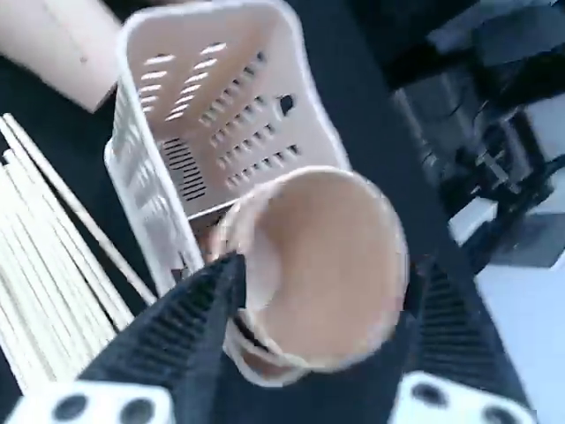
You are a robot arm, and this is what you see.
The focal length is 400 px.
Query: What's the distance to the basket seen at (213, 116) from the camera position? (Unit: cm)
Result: Approx. 26.9 cm
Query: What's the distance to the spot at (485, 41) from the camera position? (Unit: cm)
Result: Approx. 59.9 cm
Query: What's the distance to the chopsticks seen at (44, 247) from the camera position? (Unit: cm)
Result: Approx. 25.9 cm
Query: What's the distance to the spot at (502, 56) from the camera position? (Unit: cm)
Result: Approx. 60.8 cm
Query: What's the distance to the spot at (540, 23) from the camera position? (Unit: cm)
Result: Approx. 63.3 cm
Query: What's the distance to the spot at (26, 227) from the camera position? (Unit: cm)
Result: Approx. 25.5 cm
